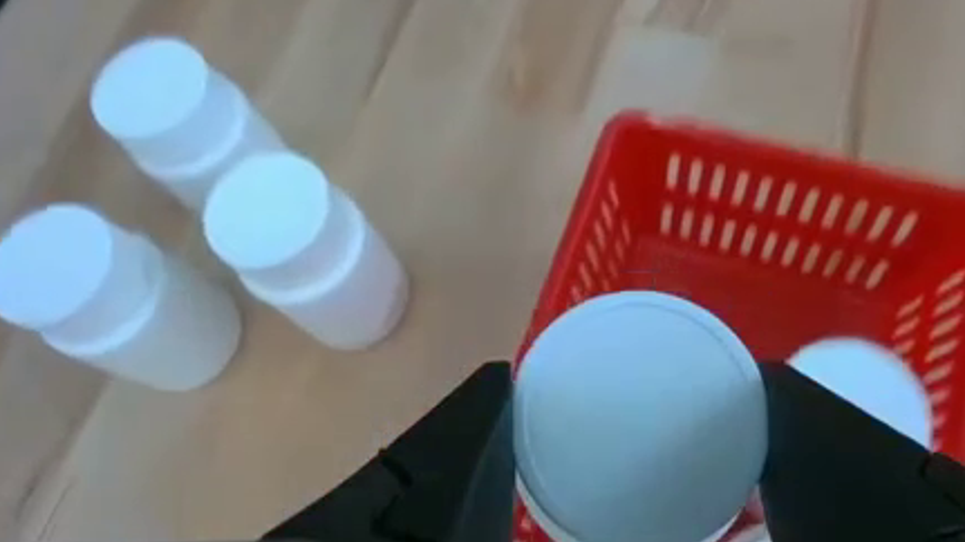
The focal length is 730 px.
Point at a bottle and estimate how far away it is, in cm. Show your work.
Position in the image: (83, 283)
Edge pixels: (83, 358), (146, 237)
Size in pixels = √((146 − 83)² + (358 − 237)²) = 136 px
Real size ≈ 3.9 cm
Depth = focal length × real size / size in pixels = 730 × 3.9 / 136 = 20.9 cm
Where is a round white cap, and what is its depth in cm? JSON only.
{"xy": [641, 413], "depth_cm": 9.7}
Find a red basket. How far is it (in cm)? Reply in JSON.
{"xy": [820, 247], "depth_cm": 23.3}
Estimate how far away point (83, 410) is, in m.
0.253
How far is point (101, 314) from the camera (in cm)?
20.0
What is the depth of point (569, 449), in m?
0.096
